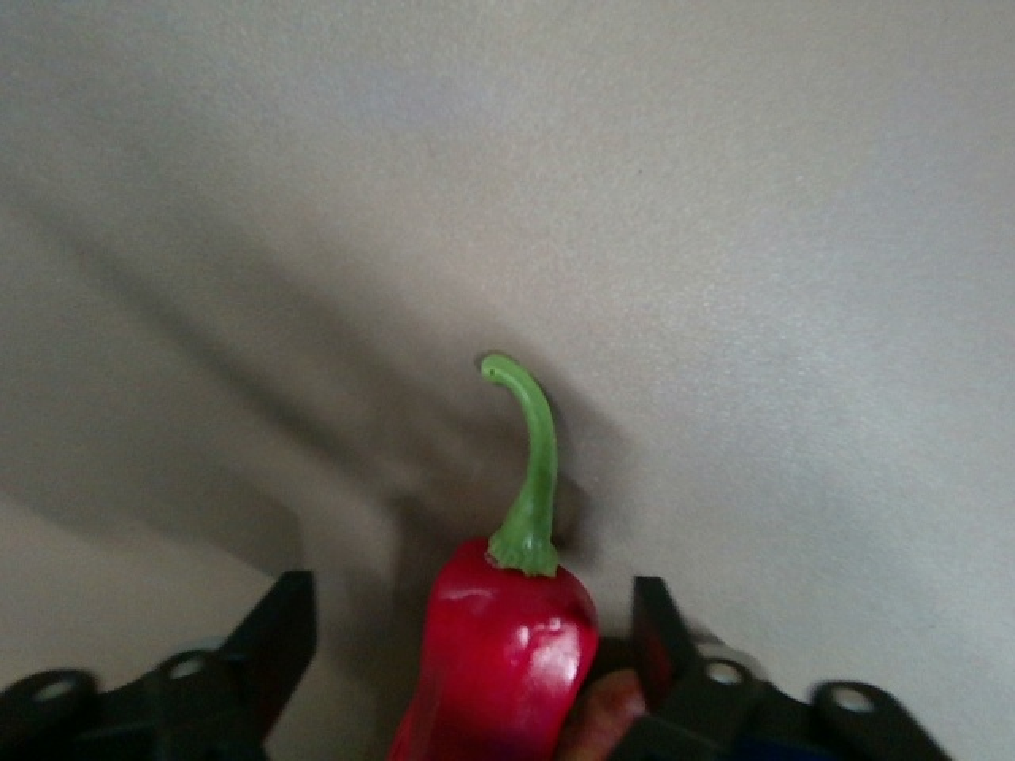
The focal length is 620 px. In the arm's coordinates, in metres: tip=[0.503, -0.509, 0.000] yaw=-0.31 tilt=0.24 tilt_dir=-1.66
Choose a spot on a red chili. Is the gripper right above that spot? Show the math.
Red chili: at (500, 650)
Where the gripper would land: (473, 619)
Offset right in the image ≈ 0.006 m
Offset up in the image ≈ 0.014 m (measured parallel to the ground, though from here the point appears below the landing spot)
Image right, in the arm's axes = (cos(yaw), sin(yaw)) = (cos(-0.31), sin(-0.31)) = (0.952, -0.305)
Image up, in the arm's axes = (-sin(yaw), cos(yaw)) = (0.305, 0.952)
Move = offset right * image right + offset up * image up = 0.006 * (0.952, -0.305) + 0.014 * (0.305, 0.952) = (0.010, 0.011) m
Goal = tip + move = (0.503, -0.509) + (0.010, 0.011) = (0.513, -0.498) m
Length of the move = sqrt(0.010^2 + 0.011^2) = 0.015 m
Lined up (within 0.02 m)? 0.015 < 0.02, so yes
